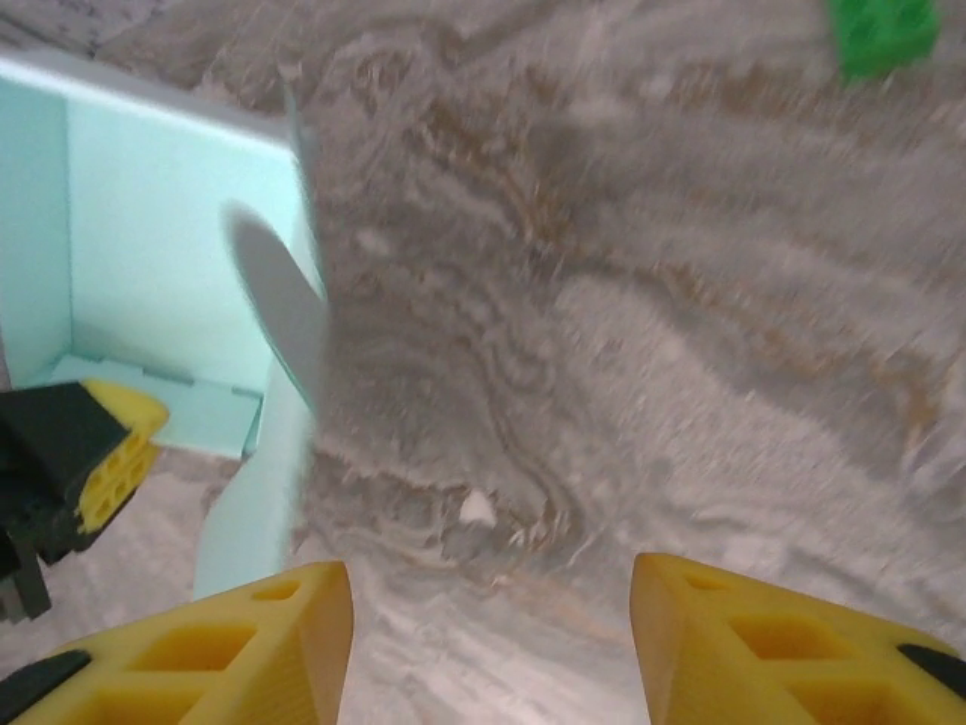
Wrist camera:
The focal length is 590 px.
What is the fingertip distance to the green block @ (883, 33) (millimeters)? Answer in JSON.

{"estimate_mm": 266}

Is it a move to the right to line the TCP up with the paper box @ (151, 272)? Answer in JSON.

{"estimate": false}

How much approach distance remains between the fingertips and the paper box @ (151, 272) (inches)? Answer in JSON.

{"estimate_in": 7.5}

